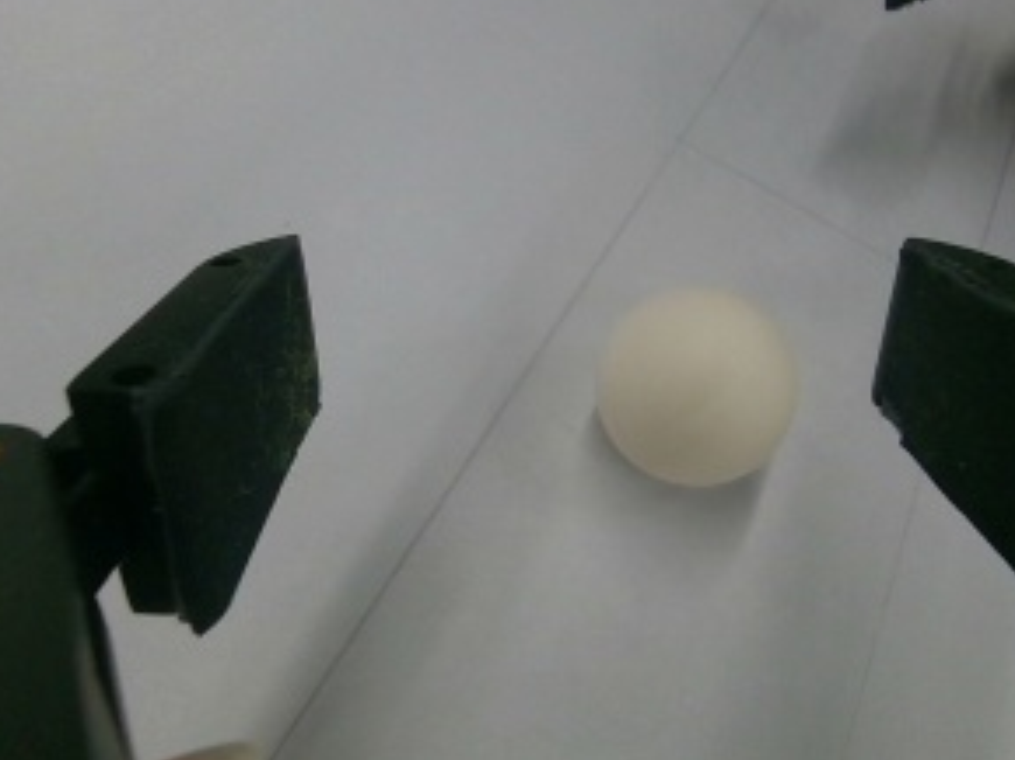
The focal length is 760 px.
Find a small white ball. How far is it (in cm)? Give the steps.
Position in the image: (694, 390)
Endpoints: (600, 388), (796, 388)
Apparent size = 796 - 600 = 196 px
Real size ≈ 3.8 cm
Depth = focal length * real size / apparent size = 760 * 3.8 / 196 = 14.7 cm
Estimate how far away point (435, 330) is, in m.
0.172
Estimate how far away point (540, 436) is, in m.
0.165
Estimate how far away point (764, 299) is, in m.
0.197
